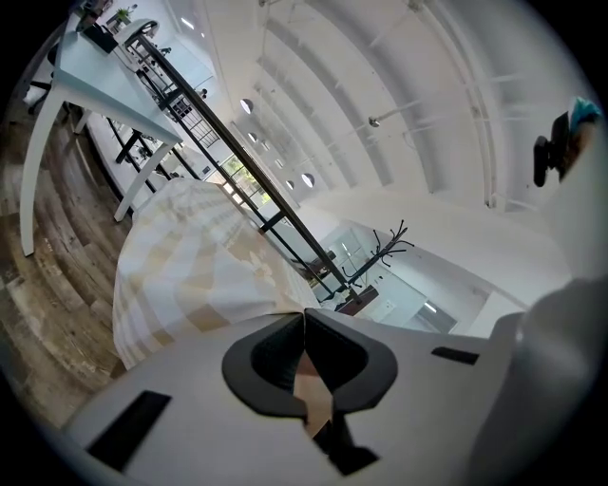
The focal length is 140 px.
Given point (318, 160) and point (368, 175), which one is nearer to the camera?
point (368, 175)

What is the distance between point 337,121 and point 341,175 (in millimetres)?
1814

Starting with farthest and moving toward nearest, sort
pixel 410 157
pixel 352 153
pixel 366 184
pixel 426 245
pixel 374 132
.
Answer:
pixel 366 184 > pixel 352 153 > pixel 374 132 > pixel 410 157 > pixel 426 245

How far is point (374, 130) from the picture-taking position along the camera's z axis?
248.6cm

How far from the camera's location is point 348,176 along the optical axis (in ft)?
14.43

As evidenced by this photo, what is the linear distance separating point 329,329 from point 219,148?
8032 millimetres

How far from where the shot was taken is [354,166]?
12.744 ft

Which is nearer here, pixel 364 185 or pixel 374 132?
pixel 374 132

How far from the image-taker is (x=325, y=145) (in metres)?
4.05

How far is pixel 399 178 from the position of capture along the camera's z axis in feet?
9.62

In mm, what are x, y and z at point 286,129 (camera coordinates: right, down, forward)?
(-589, -3986, 4392)

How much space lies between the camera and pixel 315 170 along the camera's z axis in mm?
5263

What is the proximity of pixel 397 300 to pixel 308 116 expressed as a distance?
5.74 meters

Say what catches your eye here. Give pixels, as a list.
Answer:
- tablecloth [190,275]

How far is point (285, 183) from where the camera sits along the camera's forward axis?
666.4 cm

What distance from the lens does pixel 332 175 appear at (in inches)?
194.06

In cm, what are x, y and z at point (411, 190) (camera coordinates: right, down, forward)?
(253.1, -116.7, 277.6)

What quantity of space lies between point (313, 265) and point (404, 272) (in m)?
2.63
